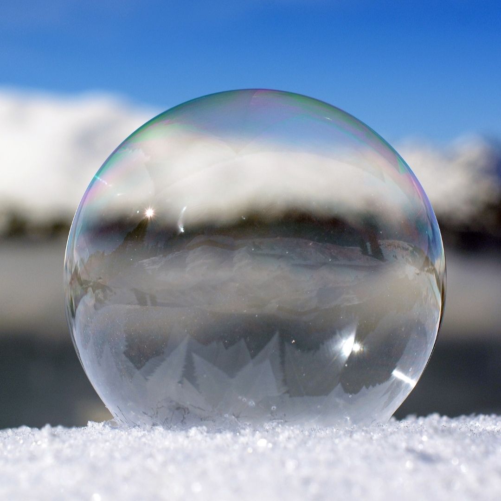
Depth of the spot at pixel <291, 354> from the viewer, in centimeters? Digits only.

17.7

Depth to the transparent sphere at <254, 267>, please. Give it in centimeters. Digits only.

17.7

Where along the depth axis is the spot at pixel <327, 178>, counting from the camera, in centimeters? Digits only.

18.2

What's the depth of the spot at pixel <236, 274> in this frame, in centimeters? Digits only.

17.7

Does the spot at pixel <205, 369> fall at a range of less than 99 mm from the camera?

No.

